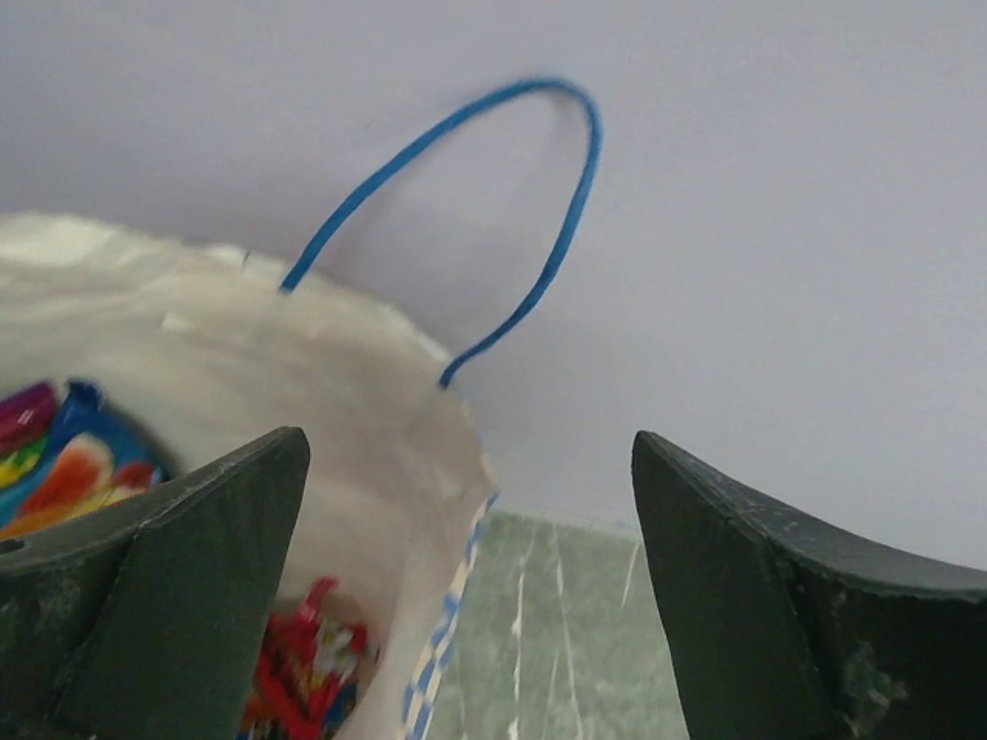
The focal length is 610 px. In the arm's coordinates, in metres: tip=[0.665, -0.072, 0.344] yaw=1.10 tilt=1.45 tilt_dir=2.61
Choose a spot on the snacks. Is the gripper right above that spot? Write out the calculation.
Snacks: pixel (70, 463)
Going straight down, the gripper lands at: (287, 620)
Gap right in the image ≈ -0.118 m
Gap up in the image ≈ 0.040 m
Image right, in the arm's axes = (cos(yaw), sin(yaw)) = (cos(1.10), sin(1.10)) = (0.454, 0.891)
Image up, in the arm's axes = (-sin(yaw), cos(yaw)) = (-0.891, 0.454)
Move = gap right × image right + gap up × image up = -0.118 × (0.454, 0.891) + 0.040 × (-0.891, 0.454) = (-0.089, -0.087) m
New position = tip + move = (0.665, -0.072) + (-0.089, -0.087) = (0.576, -0.159) m
Length of the move = √((-0.089)² + (-0.087)²) = 0.124 m
Lined up (within 0.02 m)? 0.124 ≥ 0.02, so no
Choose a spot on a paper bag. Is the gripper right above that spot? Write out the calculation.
Paper bag: pixel (324, 355)
Going straight down, the gripper lands at: (287, 620)
Gap right in the image ≈ -0.030 m (measured in the arm's xy plane; from this camera angle, the point appears right of the landing spot)
Gap up in the image ≈ 0.081 m
Image right, in the arm's axes = (cos(yaw), sin(yaw)) = (cos(1.10), sin(1.10)) = (0.454, 0.891)
Image up, in the arm's axes = (-sin(yaw), cos(yaw)) = (-0.891, 0.454)
Move = gap right × image right + gap up × image up = -0.030 × (0.454, 0.891) + 0.081 × (-0.891, 0.454) = (-0.086, 0.010) m
New position = tip + move = (0.665, -0.072) + (-0.086, 0.010) = (0.579, -0.062) m
Length of the move = √((-0.086)² + 0.010²) = 0.087 m
Lined up (within 0.02 m)? 0.087 ≥ 0.02, so no
